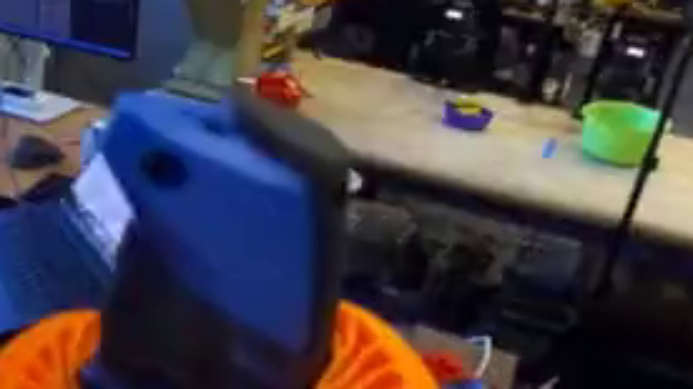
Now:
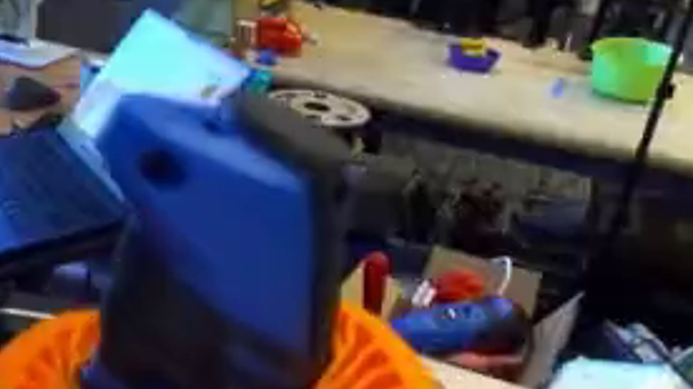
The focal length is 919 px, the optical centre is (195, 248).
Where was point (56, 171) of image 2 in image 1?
[58, 247]
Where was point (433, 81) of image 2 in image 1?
[427, 140]
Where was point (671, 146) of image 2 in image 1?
[656, 214]
